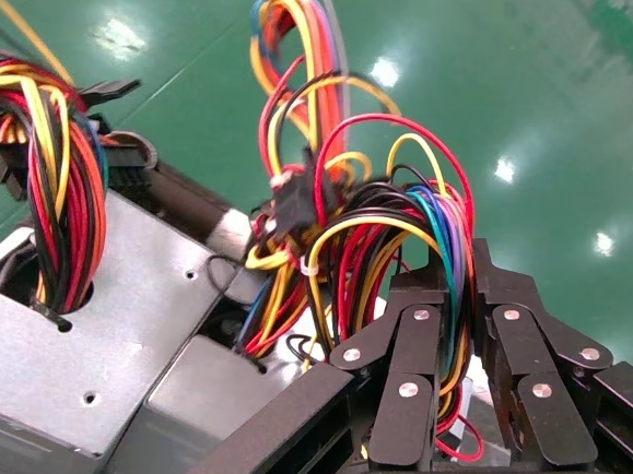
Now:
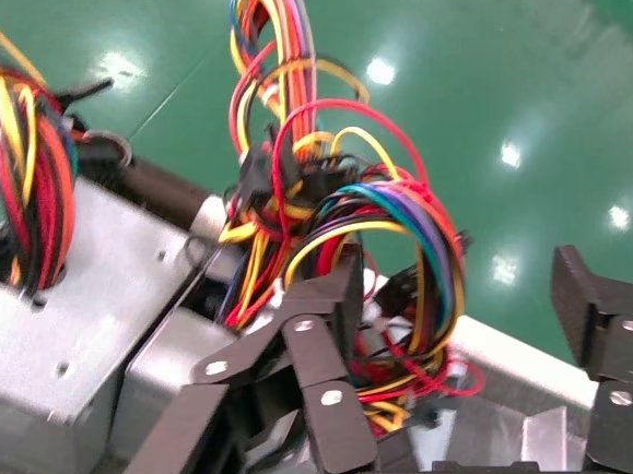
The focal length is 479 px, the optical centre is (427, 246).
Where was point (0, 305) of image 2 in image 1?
[25, 328]
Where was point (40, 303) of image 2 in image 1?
[66, 327]
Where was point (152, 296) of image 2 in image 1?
[178, 321]
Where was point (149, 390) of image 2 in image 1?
[164, 419]
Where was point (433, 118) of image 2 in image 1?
[435, 127]
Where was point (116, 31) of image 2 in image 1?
[126, 3]
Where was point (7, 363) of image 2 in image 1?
[29, 388]
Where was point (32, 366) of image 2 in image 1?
[59, 395]
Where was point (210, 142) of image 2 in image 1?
[211, 128]
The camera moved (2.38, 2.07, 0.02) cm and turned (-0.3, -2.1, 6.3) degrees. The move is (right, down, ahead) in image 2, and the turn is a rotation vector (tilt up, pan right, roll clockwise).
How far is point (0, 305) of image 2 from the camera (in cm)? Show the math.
In image 1: (25, 328)
Lens distortion: small
With the camera's turn undone = (25, 328) rotated by (0.3, 2.1, -6.3) degrees = (65, 364)
Shift in x = 65 − 0 = 65 px
Pixels from centre = 65 − 427 = -362 px
Depth = (focal length × move right − pixels from centre × move ahead) ÷ shift = (479 × 2.38 − (-362) × 0.02) ÷ 65 = (1140.02 − (-7.24)) ÷ 65 = 1147.26 ÷ 65 = 17.7 cm
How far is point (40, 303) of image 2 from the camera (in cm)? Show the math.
In image 1: (66, 327)
Lens distortion: small
With the camera's turn undone = (66, 327) rotated by (0.3, 2.1, -6.3) degrees = (104, 359)
Shift in x = 104 − 40 = 64 px
Pixels from centre = 104 − 427 = -323 px
Depth = (focal length × move right − pixels from centre × move ahead) ÷ shift = (479 × 2.38 − (-323) × 0.02) ÷ 64 = (1140.02 − (-6.46)) ÷ 64 = 1146.48 ÷ 64 = 17.9 cm
